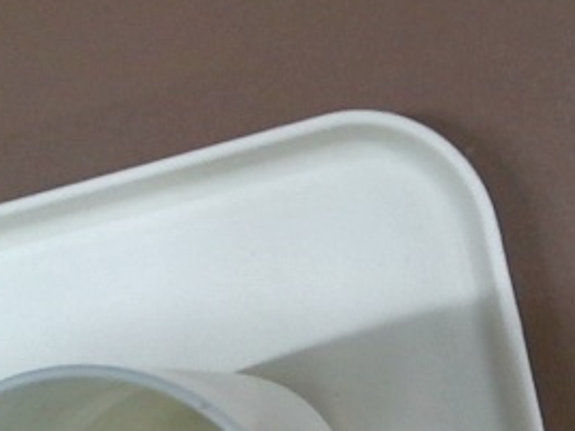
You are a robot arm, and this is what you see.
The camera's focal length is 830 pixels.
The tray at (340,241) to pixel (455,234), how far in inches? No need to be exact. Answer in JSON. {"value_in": 1}
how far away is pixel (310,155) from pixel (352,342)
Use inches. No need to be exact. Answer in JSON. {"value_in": 2}
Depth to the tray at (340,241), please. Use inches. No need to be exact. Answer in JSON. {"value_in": 8}
